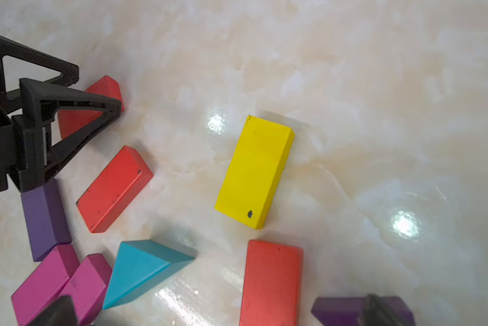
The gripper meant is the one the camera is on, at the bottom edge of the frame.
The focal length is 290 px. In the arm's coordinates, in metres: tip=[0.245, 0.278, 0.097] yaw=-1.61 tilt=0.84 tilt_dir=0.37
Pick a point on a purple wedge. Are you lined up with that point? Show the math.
Purple wedge: at (338, 317)
Going straight down, the gripper lands at: (271, 288)
Offset right in the picture: about 0.033 m
Offset up in the picture: about -0.008 m
Picture right, in the arm's axes = (cos(yaw), sin(yaw)) = (cos(-1.61), sin(-1.61)) = (-0.039, -0.999)
Picture up, in the arm's axes = (-sin(yaw), cos(yaw)) = (0.999, -0.039)
Move = offset right * picture right + offset up * picture up = 0.033 * (-0.039, -0.999) + (-0.008) * (0.999, -0.039) = (-0.009, -0.033) m
New position = tip + move = (0.245, 0.278) + (-0.009, -0.033) = (0.236, 0.245) m
Length of the move = sqrt((-0.009)^2 + (-0.033)^2) = 0.034 m
Lined up (within 0.02 m)? 0.034 >= 0.02, so no
